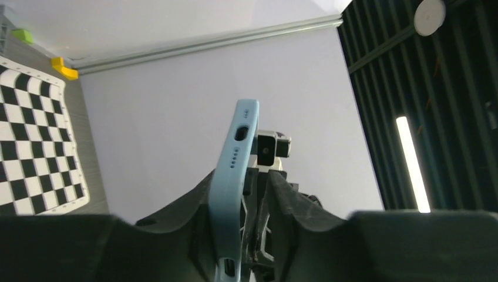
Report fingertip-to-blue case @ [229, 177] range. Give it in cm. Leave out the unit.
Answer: 4
